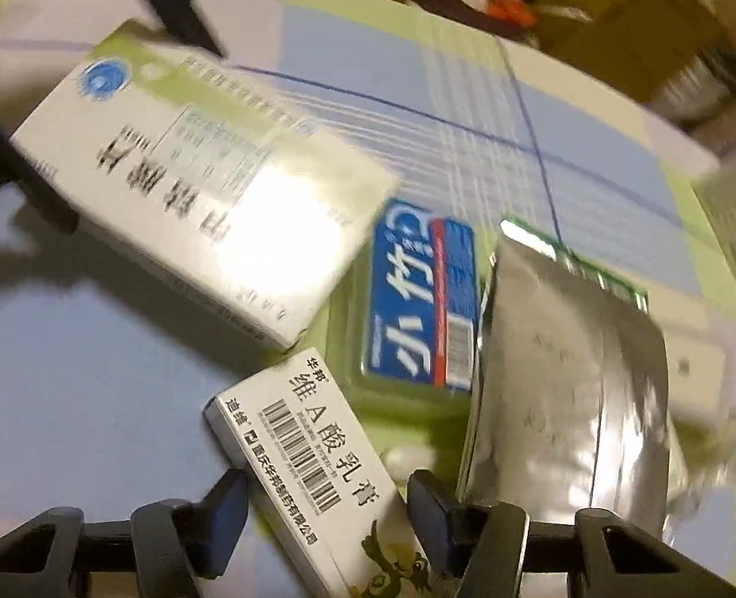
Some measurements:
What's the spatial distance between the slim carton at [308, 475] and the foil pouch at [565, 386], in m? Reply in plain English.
The slim carton at [308, 475] and the foil pouch at [565, 386] are 0.084 meters apart.
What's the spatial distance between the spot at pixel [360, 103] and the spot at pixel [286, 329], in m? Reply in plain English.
The spot at pixel [360, 103] and the spot at pixel [286, 329] are 0.163 meters apart.
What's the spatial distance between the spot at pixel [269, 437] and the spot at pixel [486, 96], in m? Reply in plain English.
The spot at pixel [269, 437] and the spot at pixel [486, 96] are 0.262 meters apart.
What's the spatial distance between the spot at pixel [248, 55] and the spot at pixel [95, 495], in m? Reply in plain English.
The spot at pixel [248, 55] and the spot at pixel [95, 495] are 0.216 meters apart.
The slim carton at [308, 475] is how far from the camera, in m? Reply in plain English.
From where the picture was taken, the slim carton at [308, 475] is about 0.140 meters away.
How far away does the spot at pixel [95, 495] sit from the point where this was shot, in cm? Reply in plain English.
From the viewpoint of this photo, the spot at pixel [95, 495] is 13.0 centimeters away.
